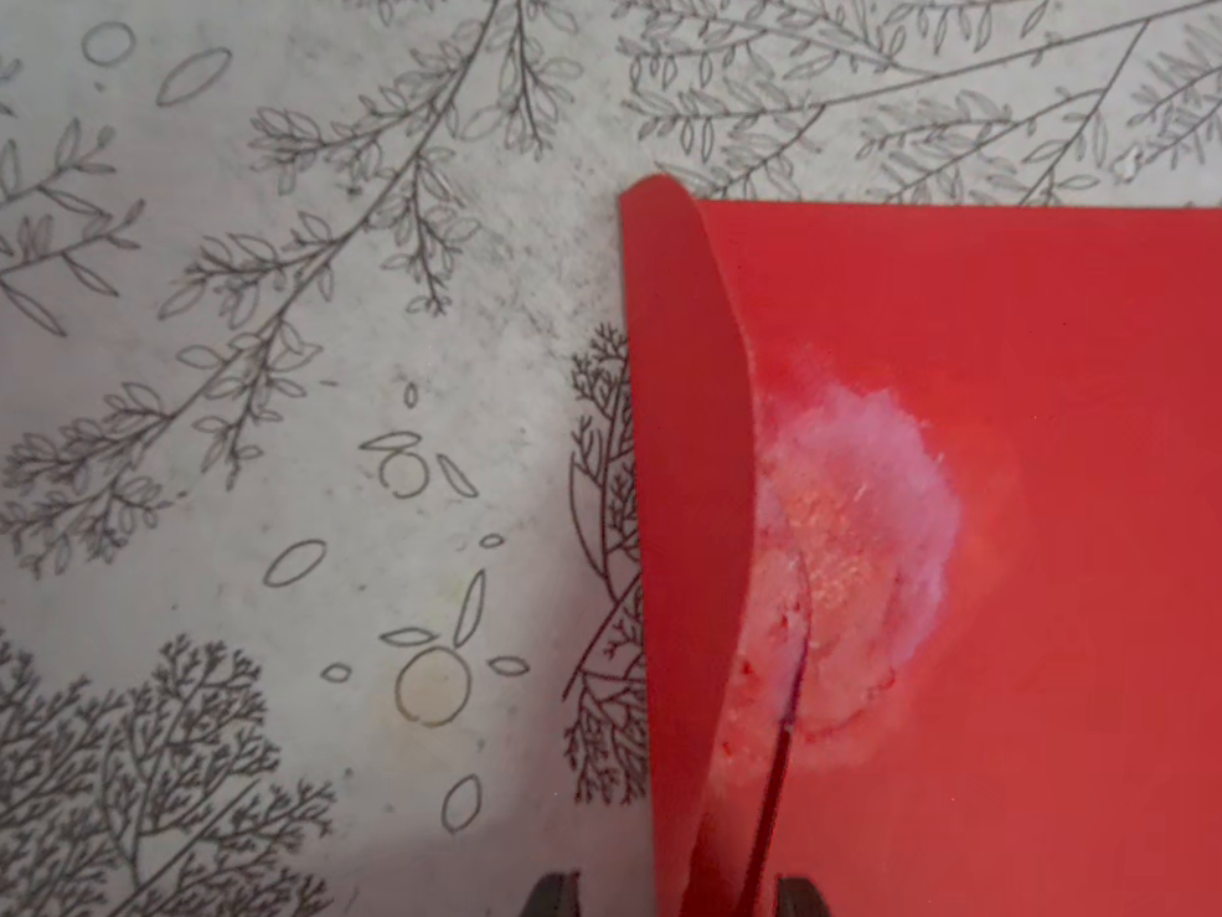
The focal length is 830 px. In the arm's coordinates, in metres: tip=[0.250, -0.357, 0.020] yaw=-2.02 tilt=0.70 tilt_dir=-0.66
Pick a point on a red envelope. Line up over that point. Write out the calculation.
Red envelope: at (980, 459)
Spot straight below the gripper: (692, 890)
Error right in the picture ≈ 0.042 m
Error up in the picture ≈ 0.050 m
Picture right, in the arm's axes = (cos(yaw), sin(yaw)) = (cos(-2.02), sin(-2.02)) = (-0.434, -0.901)
Picture up, in the arm's axes = (-sin(yaw), cos(yaw)) = (0.901, -0.434)
Move = error right × picture right + error up × picture up = 0.042 × (-0.434, -0.901) + 0.050 × (0.901, -0.434) = (0.027, -0.060) m
New position = tip + move = (0.250, -0.357) + (0.027, -0.060) = (0.277, -0.417) m
Distance to move = √(0.027² + (-0.060)²) = 0.066 m
Lined up before moving (within 0.02 m)? 0.066 ≥ 0.02, so no
